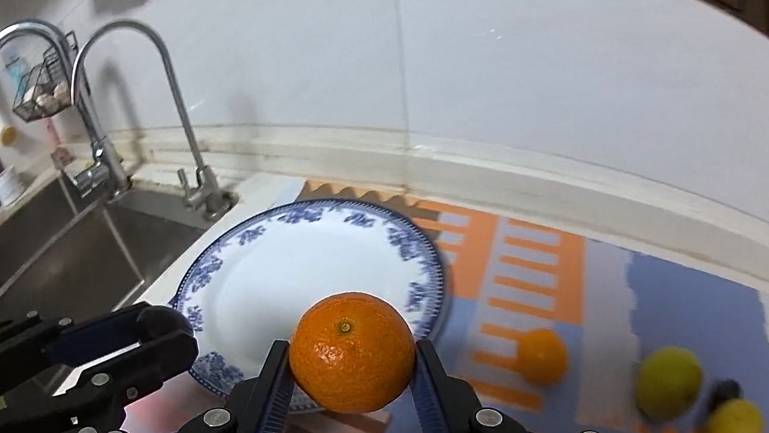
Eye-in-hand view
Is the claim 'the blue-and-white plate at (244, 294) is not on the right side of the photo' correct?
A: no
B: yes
B

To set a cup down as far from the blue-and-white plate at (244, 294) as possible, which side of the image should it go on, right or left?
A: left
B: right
B

